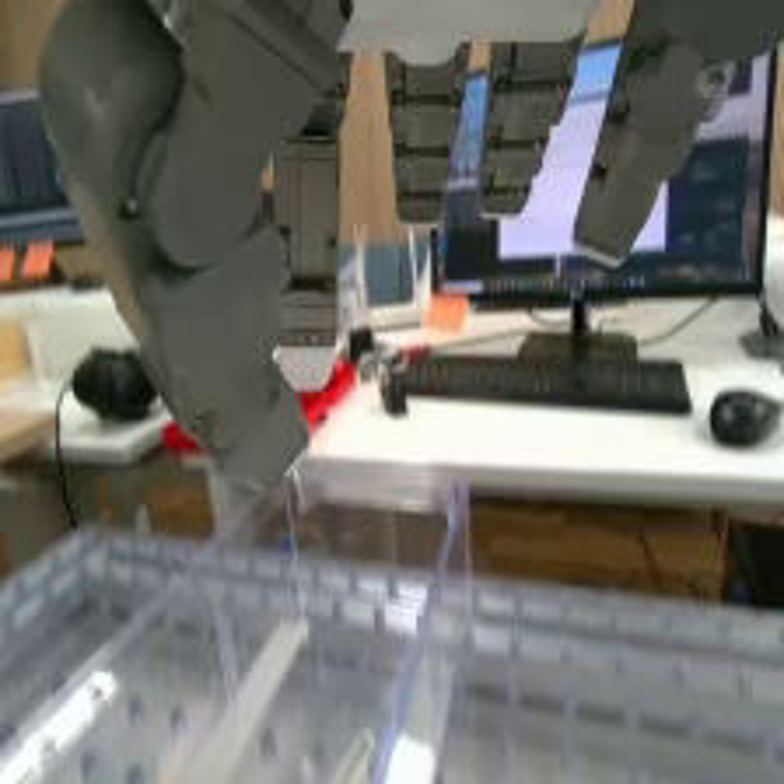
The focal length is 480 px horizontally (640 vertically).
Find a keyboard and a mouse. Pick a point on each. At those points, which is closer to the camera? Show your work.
Keyboard: at (656, 386), depth: about 66.6 cm
Mouse: at (740, 418), depth: about 53.0 cm
Compare the depths: 53.0 < 66.6
Closer: mouse
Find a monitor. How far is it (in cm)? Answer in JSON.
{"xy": [705, 236], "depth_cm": 75.5}
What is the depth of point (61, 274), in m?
1.36
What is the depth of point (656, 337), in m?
0.92
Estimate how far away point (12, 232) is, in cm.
134.3
